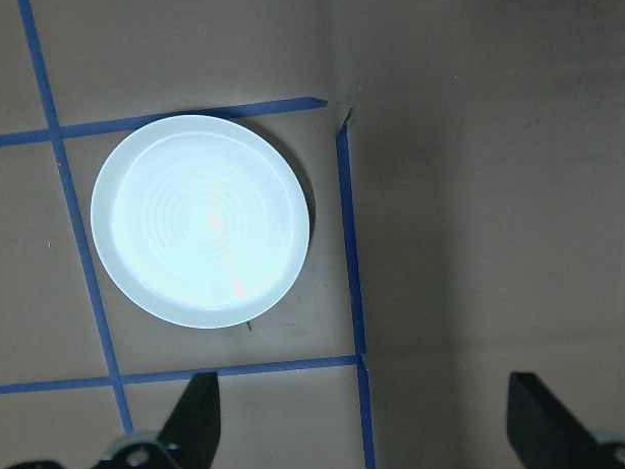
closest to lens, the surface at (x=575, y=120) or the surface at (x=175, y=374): the surface at (x=575, y=120)
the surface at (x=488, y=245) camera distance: 40.4 cm
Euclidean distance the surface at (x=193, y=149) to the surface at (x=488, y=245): 26.1 cm
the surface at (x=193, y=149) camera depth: 38.5 cm
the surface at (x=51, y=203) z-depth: 40.9 cm
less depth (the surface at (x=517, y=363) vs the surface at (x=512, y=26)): the surface at (x=512, y=26)
